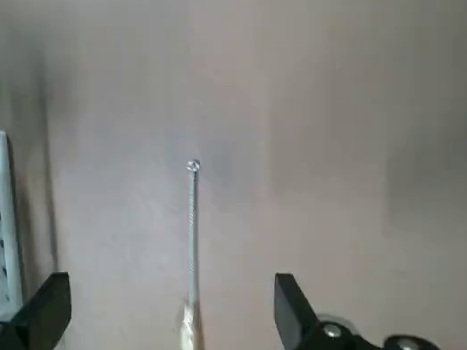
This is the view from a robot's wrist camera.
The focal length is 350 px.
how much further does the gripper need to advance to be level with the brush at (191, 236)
The fingertips would draw level with the brush at (191, 236) after a forward move of 3.0 inches.

